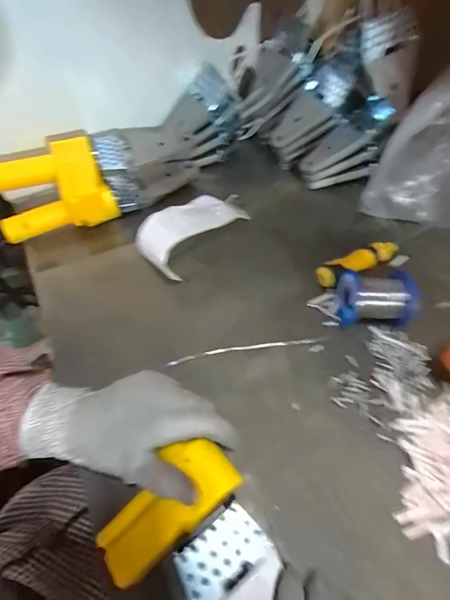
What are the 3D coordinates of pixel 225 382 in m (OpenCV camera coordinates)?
(0.001, 0.088, 0.366)

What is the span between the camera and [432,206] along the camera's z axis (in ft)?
1.59

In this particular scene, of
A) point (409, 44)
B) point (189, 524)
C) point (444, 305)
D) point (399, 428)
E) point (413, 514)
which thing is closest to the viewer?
point (189, 524)

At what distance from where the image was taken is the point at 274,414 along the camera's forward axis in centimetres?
34.9

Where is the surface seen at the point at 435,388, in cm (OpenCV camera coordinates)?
(21.9, 9.2, 35.4)

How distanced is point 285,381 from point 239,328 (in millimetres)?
92

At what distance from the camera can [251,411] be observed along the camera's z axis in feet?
1.16

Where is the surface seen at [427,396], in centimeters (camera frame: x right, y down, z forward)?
(20.7, 9.8, 34.9)

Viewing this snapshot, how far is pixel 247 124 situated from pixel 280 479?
51.2cm

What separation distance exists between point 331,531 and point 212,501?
113mm

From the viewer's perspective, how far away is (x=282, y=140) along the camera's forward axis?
0.54 m

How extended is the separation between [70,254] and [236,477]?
349 mm

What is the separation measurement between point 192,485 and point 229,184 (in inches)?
18.44

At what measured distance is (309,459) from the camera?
0.33 m

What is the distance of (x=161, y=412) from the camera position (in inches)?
11.06

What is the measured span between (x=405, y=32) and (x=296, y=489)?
57.2 cm

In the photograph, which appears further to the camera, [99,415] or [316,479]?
[316,479]

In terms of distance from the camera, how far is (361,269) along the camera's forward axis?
428 mm

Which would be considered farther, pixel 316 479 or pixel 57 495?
pixel 57 495

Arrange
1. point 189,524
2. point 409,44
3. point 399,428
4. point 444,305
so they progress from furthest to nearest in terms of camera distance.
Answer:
1. point 409,44
2. point 444,305
3. point 399,428
4. point 189,524

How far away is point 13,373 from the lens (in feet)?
1.06

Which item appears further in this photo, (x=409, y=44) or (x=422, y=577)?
(x=409, y=44)

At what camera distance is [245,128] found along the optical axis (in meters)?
0.56
